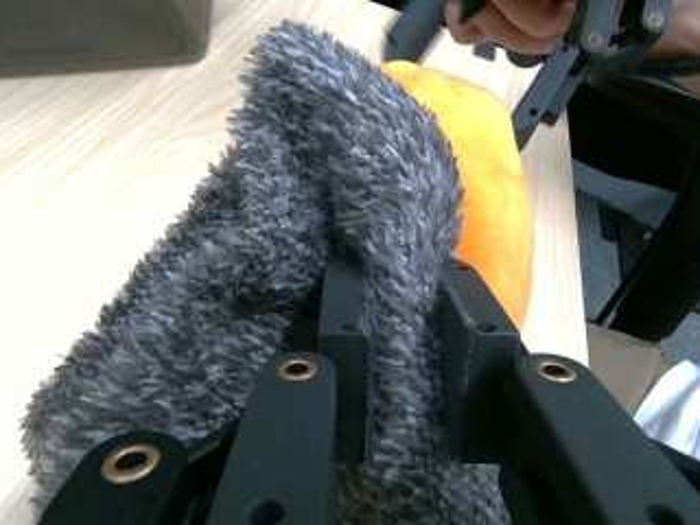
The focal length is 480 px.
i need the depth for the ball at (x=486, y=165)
About 13.7 cm.

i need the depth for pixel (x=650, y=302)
About 46.9 cm.

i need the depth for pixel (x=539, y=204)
About 31.9 cm.

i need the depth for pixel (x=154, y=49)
About 31.2 cm.

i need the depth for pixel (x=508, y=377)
About 7.1 cm.

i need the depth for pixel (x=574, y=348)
About 24.5 cm.

